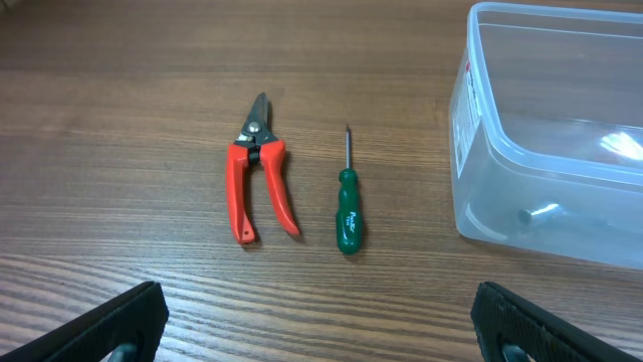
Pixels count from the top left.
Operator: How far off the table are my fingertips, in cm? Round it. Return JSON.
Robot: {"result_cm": 12}
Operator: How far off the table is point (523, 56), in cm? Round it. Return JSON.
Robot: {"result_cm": 6}
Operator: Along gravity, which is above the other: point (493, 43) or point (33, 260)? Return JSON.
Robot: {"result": "point (493, 43)"}
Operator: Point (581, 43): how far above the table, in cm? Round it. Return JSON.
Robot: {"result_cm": 8}
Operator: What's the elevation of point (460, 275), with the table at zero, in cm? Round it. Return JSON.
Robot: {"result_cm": 0}
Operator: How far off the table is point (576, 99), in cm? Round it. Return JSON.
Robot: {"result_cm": 3}
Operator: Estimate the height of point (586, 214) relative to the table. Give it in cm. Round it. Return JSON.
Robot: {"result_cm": 6}
